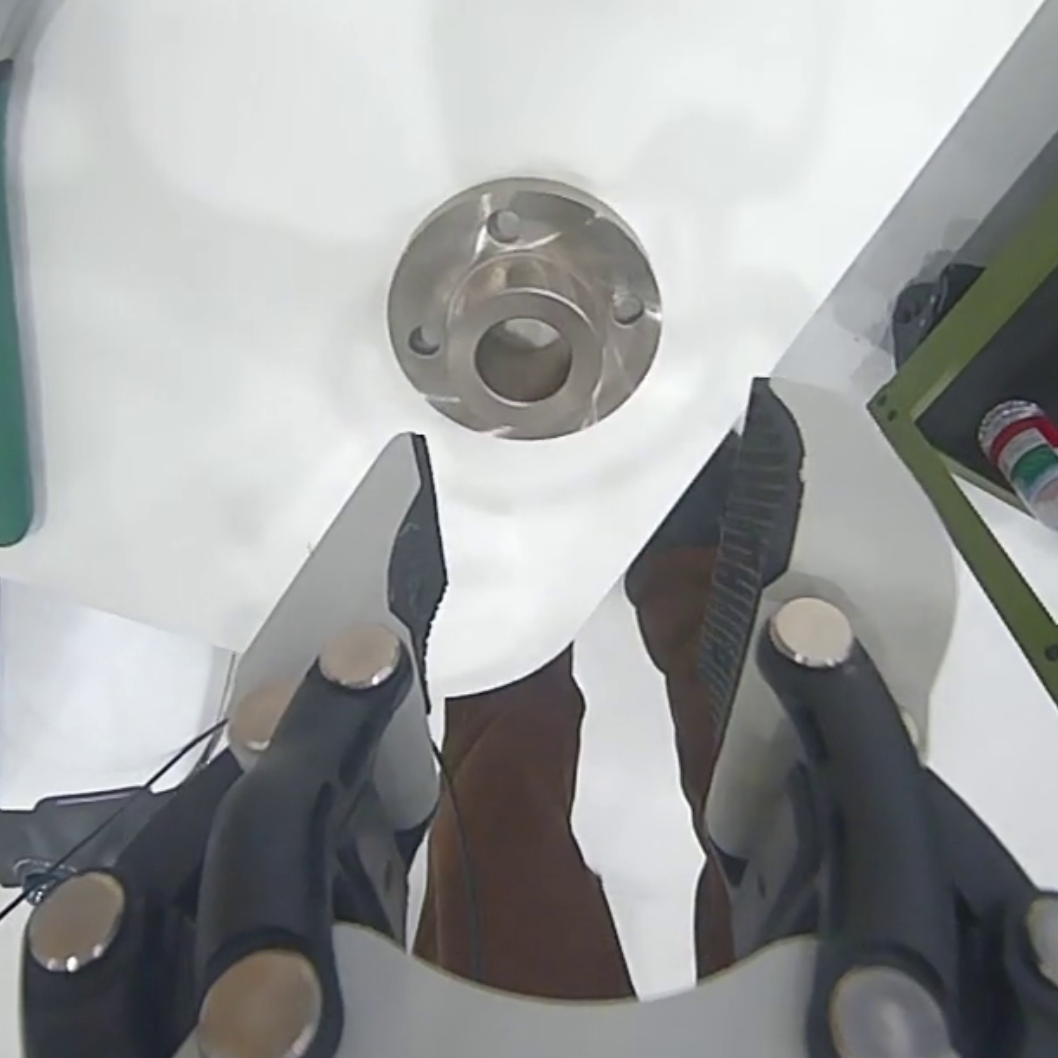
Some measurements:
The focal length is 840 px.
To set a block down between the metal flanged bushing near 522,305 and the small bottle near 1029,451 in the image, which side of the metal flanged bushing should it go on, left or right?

Right.

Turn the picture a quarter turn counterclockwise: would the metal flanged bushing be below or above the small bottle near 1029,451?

Below.

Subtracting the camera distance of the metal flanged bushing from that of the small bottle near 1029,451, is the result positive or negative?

Positive.

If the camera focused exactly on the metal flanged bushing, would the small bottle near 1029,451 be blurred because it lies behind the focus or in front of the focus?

Behind the focus.

